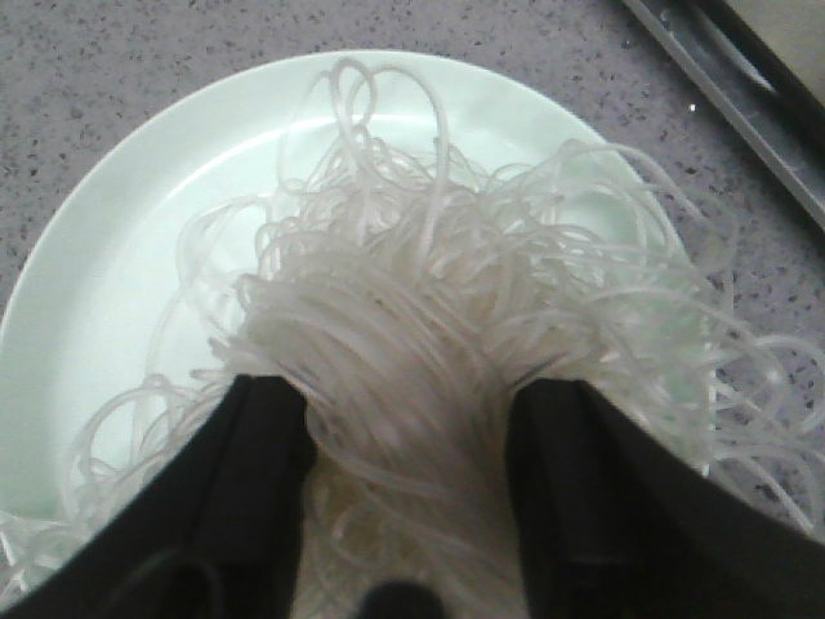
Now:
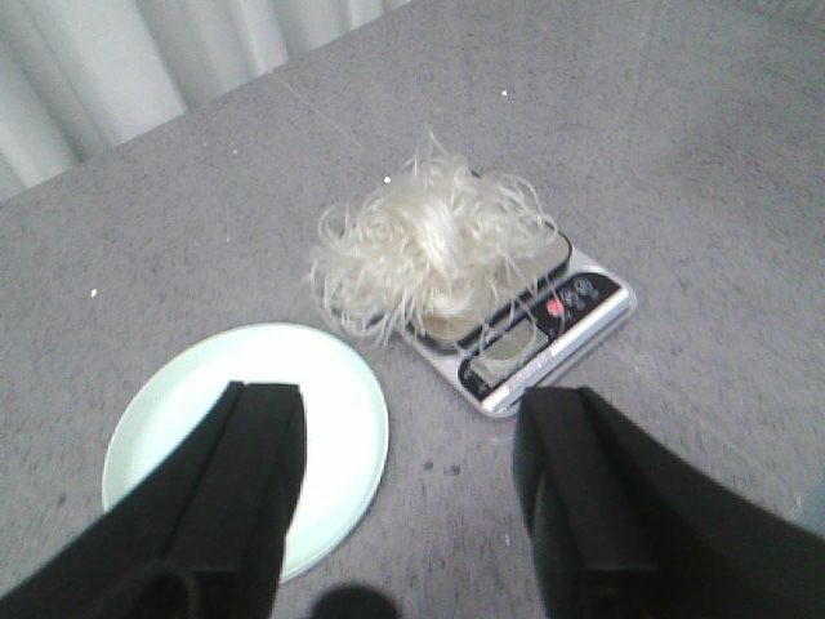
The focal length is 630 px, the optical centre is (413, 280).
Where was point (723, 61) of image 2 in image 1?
out of view
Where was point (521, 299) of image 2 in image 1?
out of view
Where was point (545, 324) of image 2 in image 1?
out of view
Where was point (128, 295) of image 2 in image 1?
out of view
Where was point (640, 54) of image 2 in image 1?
out of view
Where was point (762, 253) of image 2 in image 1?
out of view
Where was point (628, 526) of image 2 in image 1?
on the gripper
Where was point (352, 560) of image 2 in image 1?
out of view
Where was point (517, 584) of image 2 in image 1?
out of view
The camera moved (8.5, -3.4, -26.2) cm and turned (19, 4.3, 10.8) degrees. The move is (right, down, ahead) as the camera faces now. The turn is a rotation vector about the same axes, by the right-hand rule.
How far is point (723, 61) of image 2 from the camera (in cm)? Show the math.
Same point in image 1: out of view, so can't triangulate
Estimated depth ≈ 64.6 cm
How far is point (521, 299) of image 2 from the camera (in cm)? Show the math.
Same point in image 1: out of view, so can't triangulate
Estimated depth ≈ 44.7 cm
